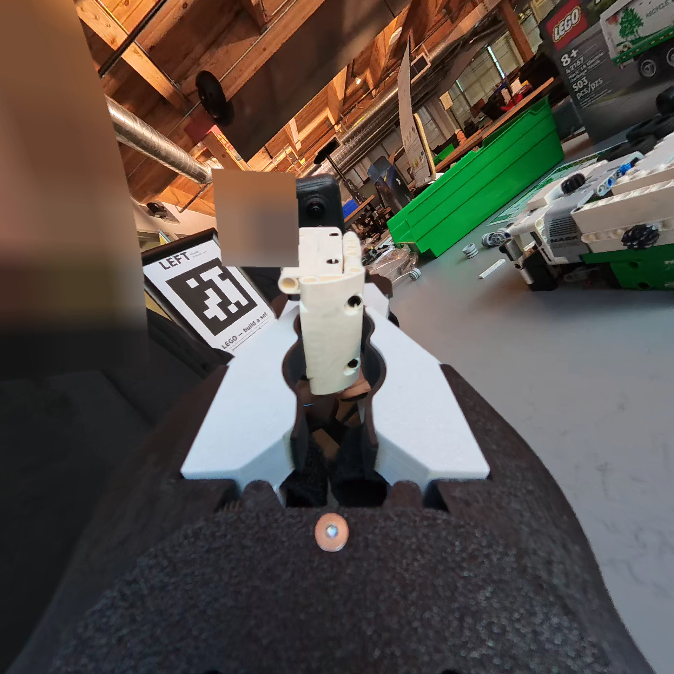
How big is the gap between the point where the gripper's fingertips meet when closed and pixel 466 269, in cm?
31.6

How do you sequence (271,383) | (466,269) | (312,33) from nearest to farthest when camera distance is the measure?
1. (271,383)
2. (466,269)
3. (312,33)

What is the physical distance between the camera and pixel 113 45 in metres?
2.261

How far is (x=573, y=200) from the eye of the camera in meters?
0.187

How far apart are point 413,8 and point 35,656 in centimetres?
762.8

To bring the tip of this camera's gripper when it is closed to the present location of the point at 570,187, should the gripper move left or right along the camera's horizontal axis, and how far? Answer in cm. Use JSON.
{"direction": "right", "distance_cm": 16.4}

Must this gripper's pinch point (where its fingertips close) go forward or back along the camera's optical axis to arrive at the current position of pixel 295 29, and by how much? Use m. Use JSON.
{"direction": "forward", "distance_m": 3.117}

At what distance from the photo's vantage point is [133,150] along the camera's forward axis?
11.138ft

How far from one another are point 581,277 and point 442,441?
233 millimetres

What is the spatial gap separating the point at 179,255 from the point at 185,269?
0.124 feet

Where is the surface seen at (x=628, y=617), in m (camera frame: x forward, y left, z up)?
(0.088, -0.091, -0.087)

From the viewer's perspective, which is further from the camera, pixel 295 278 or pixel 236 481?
pixel 295 278

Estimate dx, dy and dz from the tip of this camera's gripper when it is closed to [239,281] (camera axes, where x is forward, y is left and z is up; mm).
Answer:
(570, 248, 126)

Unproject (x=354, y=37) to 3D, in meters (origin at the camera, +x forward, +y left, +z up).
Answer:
(3.413, -0.210, 3.621)

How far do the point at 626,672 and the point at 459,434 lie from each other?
4.0 cm

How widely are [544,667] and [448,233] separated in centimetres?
57.0

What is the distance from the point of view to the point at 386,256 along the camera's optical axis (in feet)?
2.124

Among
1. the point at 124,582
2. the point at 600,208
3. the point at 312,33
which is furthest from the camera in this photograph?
the point at 312,33

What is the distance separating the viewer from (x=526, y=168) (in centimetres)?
49.1

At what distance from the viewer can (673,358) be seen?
13.6 cm

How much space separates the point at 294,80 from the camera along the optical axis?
11.549 ft

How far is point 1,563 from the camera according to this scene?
0.155 meters

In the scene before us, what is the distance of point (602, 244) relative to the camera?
176 millimetres

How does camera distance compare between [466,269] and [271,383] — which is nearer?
[271,383]

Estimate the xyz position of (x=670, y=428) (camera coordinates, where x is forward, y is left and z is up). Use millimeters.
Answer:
(116, -137, -38)

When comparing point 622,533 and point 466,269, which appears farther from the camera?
point 466,269

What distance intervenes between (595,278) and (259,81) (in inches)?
182.64
